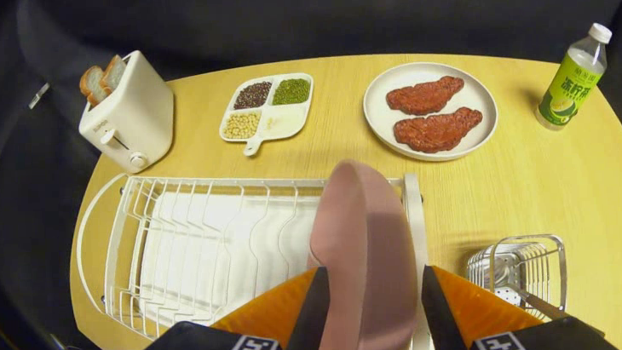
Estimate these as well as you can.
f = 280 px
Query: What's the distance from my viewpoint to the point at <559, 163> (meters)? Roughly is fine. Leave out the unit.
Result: 0.27
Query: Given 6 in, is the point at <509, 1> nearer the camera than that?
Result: no
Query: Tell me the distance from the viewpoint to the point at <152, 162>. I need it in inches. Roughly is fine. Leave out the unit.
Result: 18
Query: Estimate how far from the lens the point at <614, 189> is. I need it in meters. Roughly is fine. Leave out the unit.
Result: 0.22
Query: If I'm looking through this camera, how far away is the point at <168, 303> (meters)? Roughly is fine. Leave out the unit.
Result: 0.32
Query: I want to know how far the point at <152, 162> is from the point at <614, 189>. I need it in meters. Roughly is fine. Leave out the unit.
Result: 0.76
